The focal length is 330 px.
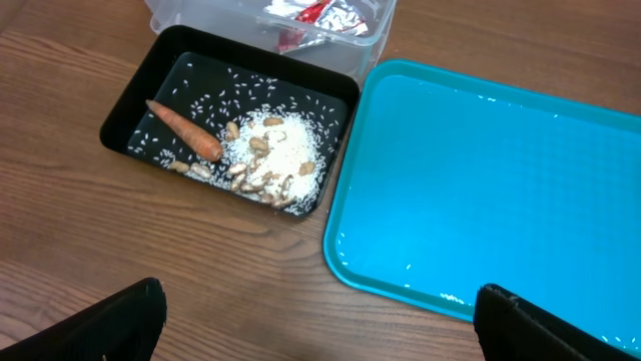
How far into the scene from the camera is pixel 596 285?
36.9 centimetres

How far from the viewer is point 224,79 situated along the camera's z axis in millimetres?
439

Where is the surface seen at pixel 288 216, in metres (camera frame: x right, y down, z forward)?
(-0.039, 0.041, 0.388)

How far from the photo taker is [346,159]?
1.297ft

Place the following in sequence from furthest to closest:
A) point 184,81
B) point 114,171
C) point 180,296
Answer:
point 184,81 → point 114,171 → point 180,296

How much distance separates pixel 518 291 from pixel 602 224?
14.1 centimetres

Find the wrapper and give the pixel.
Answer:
[321,12]

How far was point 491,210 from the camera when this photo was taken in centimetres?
39.3

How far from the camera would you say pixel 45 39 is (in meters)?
0.461

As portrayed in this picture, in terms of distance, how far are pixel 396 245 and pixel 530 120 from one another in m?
0.255

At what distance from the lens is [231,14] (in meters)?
0.376

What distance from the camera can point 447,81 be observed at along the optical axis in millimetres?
442

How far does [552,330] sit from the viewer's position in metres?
0.066

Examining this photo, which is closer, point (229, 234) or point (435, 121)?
point (229, 234)

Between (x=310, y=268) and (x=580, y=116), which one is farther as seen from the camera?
(x=580, y=116)

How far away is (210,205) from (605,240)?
47.5 cm

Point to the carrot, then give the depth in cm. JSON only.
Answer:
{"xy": [185, 131], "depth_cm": 39.7}

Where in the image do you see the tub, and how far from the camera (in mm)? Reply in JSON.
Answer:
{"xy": [190, 18], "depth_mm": 423}

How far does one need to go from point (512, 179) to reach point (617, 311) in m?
0.179

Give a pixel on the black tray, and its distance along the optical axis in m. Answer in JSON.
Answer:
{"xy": [130, 111], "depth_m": 0.403}

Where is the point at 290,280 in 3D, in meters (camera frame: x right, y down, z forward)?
(-0.035, 0.111, 0.367)
